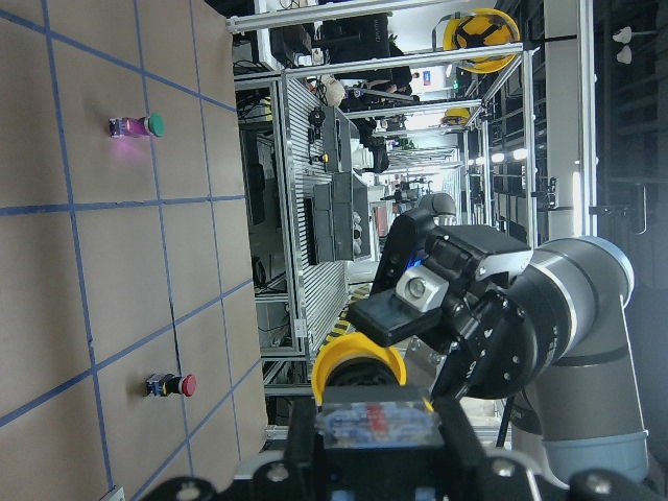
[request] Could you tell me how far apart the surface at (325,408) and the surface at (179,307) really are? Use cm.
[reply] Estimated: 90.1cm.
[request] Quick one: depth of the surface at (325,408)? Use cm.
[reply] Roughly 14.4cm.
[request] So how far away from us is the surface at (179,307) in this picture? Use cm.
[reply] Close to 98.5cm.
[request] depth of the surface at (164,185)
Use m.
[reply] About 0.947m from the camera.
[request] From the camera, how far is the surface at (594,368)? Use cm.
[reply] Approximately 36.4cm.
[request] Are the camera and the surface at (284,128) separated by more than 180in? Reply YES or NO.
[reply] NO.
